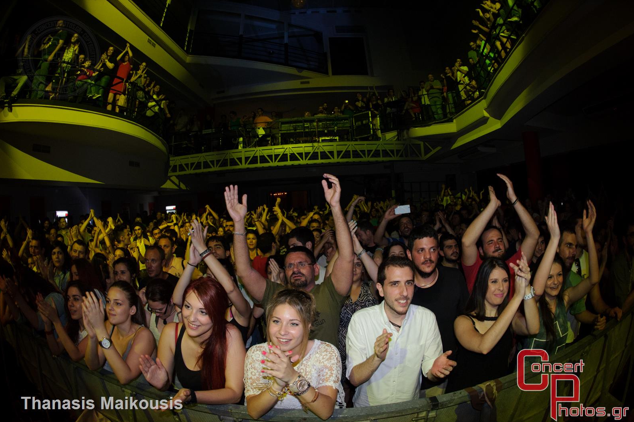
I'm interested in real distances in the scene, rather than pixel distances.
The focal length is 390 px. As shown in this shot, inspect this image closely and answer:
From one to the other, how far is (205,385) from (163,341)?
355mm

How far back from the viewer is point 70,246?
233 inches

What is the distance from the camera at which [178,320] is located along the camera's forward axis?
2.96m

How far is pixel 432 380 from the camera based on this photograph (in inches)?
92.7

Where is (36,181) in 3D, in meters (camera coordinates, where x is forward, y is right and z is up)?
(9.67, -6.98, 0.73)

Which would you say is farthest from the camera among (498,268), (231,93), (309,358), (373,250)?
(231,93)

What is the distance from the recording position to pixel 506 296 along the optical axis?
2413 millimetres

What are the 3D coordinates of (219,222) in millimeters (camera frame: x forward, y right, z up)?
(9383, -2339, -284)

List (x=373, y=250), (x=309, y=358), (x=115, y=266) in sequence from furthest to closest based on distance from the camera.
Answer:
(x=373, y=250) → (x=115, y=266) → (x=309, y=358)

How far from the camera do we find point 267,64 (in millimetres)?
21691

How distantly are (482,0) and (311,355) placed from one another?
20.3 m

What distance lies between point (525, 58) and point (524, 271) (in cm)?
588

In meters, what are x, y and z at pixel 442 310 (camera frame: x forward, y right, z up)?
(2.62, 0.84, -0.67)

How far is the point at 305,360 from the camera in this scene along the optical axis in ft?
6.16

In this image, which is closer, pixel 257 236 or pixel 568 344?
pixel 568 344

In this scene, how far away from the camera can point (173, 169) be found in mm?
16624

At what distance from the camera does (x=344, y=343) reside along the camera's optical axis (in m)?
2.77

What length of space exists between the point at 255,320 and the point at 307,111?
2181 cm

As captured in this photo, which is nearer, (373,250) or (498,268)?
(498,268)

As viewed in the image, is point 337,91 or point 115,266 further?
point 337,91

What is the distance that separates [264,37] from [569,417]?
24187mm

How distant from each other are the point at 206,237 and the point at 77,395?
435 cm

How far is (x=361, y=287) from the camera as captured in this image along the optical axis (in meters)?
3.16
